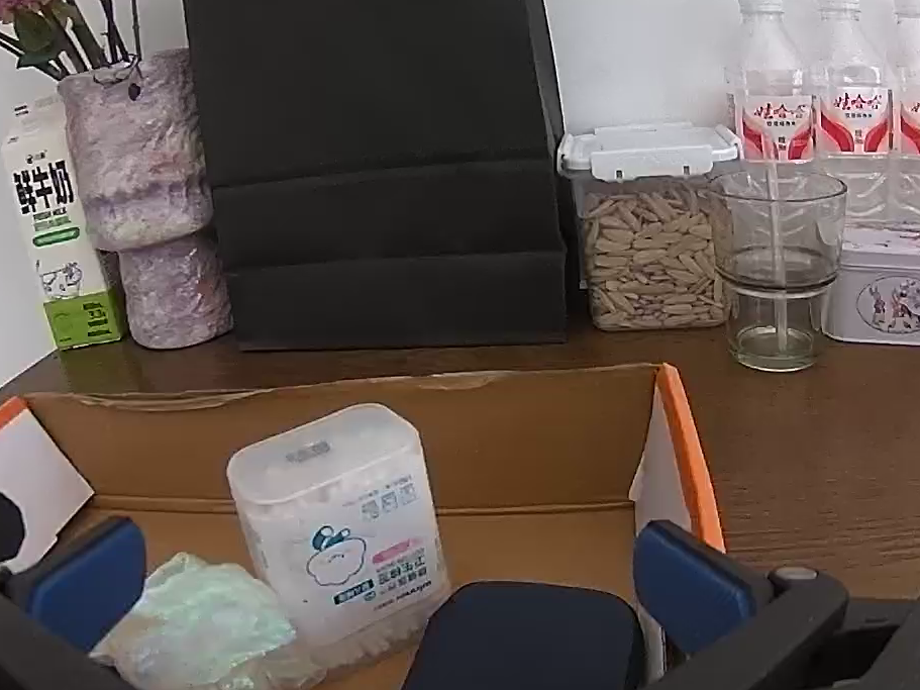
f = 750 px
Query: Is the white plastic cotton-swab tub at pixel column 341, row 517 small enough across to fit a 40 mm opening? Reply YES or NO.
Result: NO
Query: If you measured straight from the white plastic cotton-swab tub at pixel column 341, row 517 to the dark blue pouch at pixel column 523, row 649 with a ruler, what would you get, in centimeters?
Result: About 7.0 cm
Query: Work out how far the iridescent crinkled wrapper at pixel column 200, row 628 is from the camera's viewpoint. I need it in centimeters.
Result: About 21.2 cm
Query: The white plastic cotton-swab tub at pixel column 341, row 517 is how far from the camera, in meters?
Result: About 0.233 m
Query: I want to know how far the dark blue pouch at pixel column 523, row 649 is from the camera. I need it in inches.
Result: About 8.4 in
